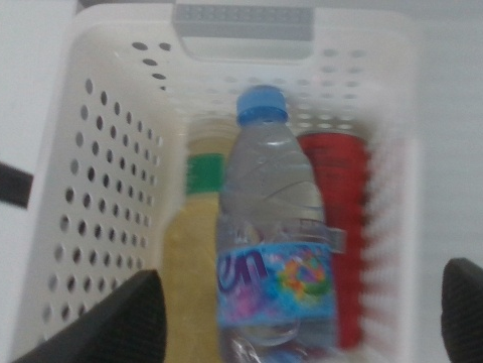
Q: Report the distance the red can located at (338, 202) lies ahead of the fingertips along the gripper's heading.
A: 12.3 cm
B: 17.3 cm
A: B: 17.3 cm
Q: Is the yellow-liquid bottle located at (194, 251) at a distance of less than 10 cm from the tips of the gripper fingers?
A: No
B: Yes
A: A: No
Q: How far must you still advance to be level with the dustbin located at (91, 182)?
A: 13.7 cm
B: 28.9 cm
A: A: 13.7 cm
